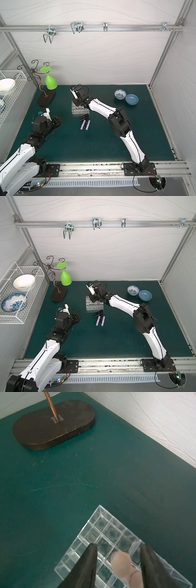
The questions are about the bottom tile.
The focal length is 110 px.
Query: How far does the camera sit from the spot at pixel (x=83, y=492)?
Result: Its depth is about 0.253 meters.
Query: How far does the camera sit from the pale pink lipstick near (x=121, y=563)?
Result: Its depth is about 0.098 meters.
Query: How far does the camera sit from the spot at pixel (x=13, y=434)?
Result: Its depth is about 0.333 meters.
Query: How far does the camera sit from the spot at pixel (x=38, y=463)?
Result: Its depth is about 0.291 meters.
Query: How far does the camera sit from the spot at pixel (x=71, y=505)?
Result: Its depth is about 0.243 meters.
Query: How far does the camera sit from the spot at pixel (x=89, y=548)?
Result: Its depth is about 0.088 meters.
